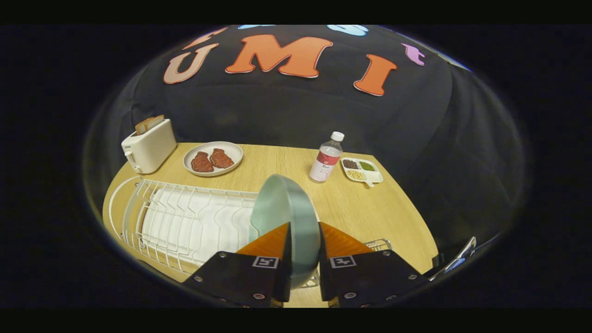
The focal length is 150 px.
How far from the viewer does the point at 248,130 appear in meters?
0.568

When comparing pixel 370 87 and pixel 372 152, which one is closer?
pixel 370 87

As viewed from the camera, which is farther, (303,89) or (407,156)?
(407,156)

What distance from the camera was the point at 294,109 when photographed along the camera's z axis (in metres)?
0.525

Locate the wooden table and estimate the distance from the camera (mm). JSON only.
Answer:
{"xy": [379, 208], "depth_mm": 409}

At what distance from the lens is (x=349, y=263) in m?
0.064

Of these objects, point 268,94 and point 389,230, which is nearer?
point 389,230

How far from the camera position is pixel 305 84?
0.450 m

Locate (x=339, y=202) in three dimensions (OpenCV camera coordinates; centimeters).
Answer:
(10.7, 9.6, 40.2)

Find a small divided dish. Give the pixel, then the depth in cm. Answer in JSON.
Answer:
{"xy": [361, 170], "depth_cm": 53.4}

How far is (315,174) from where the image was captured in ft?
1.408

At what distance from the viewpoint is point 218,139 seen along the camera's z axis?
0.578m

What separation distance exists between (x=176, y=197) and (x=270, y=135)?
0.445 meters

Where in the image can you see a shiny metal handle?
(458, 259)

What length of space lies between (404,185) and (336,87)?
842 mm

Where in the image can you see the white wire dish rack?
(185, 222)

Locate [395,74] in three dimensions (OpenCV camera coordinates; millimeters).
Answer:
(393, -465, 394)

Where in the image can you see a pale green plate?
[283, 208]

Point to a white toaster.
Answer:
(148, 145)

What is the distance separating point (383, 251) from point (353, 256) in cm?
2.0

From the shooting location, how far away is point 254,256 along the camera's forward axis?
72 millimetres

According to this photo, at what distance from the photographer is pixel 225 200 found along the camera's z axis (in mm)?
325

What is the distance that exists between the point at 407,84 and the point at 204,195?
0.879m
